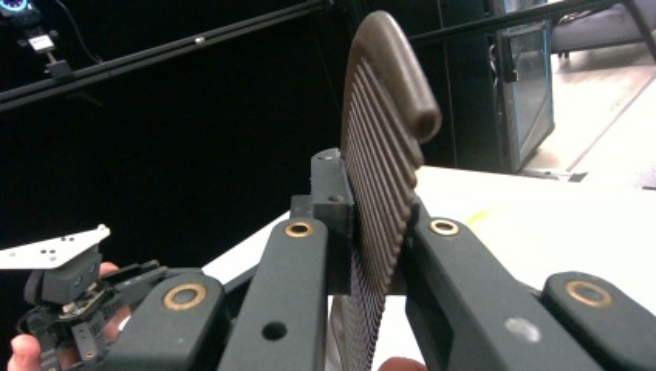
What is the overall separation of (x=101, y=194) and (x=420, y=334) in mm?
1195

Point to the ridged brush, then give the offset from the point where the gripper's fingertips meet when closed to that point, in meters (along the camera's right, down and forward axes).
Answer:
(382, 155), offset (0.003, -0.013, -0.041)

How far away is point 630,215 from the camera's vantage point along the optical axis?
1.154 feet

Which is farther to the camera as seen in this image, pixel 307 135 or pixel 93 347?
pixel 307 135

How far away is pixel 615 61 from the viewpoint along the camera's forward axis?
8.998 feet

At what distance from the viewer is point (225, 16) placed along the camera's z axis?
109.8 cm

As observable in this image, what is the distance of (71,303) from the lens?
0.913 feet

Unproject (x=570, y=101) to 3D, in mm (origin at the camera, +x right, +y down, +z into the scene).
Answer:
(1691, -587, 2327)

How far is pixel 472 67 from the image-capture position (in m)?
1.317

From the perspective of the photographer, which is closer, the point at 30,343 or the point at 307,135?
the point at 30,343

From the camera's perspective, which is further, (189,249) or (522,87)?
(522,87)

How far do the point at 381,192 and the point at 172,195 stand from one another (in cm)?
119.7

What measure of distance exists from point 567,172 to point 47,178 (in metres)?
2.061

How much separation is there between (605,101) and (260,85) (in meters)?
2.241

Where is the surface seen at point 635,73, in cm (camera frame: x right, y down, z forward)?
(218.8, -79.7, 238.1)

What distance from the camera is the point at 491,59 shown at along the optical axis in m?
1.345

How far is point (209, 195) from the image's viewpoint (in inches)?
47.60

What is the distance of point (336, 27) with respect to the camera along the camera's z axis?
133.9 centimetres
